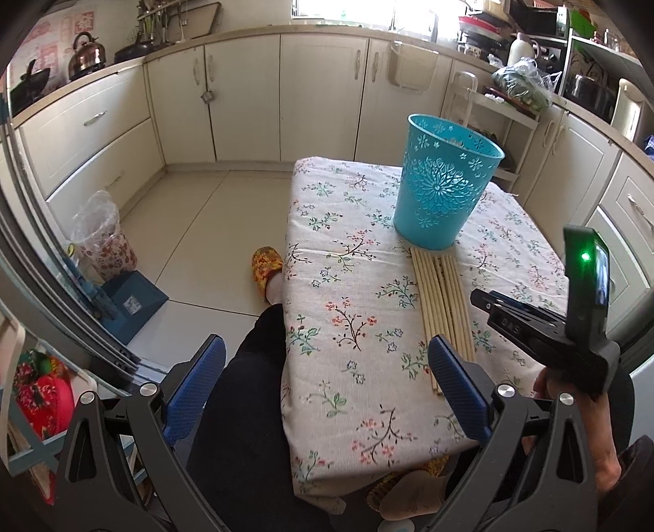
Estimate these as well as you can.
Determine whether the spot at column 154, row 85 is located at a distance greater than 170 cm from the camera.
no

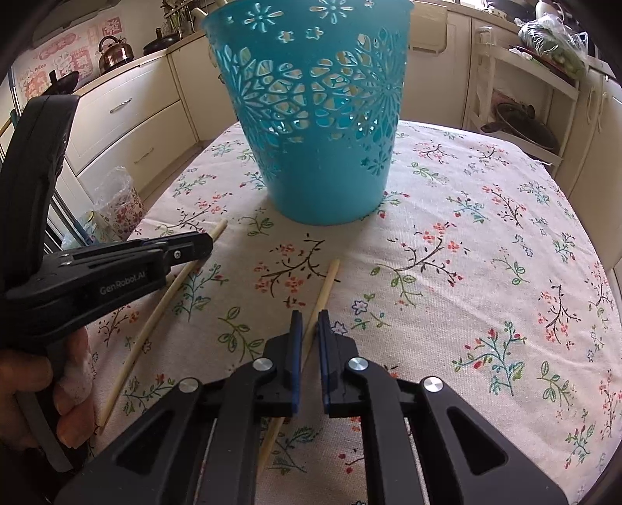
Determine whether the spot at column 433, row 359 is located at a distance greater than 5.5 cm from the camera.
yes

